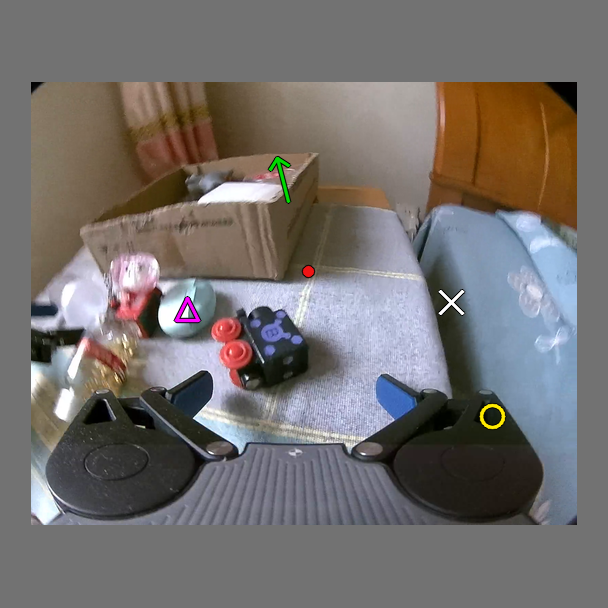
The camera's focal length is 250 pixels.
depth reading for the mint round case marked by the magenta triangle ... 18.5 cm
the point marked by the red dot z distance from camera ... 24.0 cm
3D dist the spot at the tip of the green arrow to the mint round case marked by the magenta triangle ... 30.8 cm
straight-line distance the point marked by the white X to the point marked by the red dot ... 32.0 cm
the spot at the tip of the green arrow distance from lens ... 35.6 cm
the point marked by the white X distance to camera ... 40.4 cm
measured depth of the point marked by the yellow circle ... 6.5 cm
